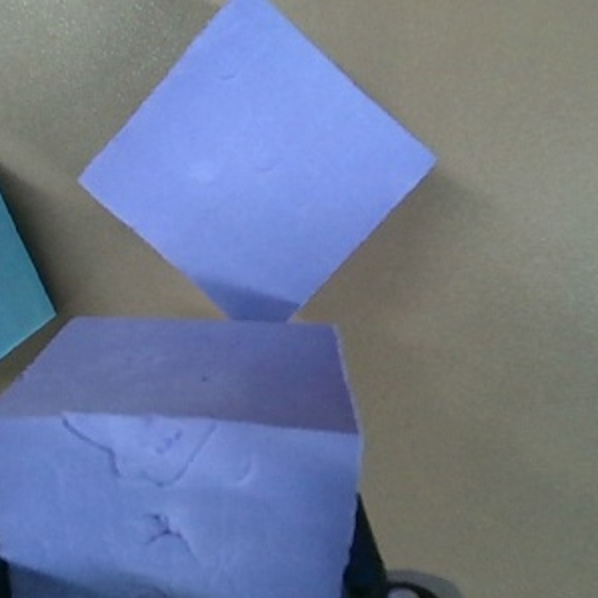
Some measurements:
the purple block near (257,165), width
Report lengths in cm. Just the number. 5.9
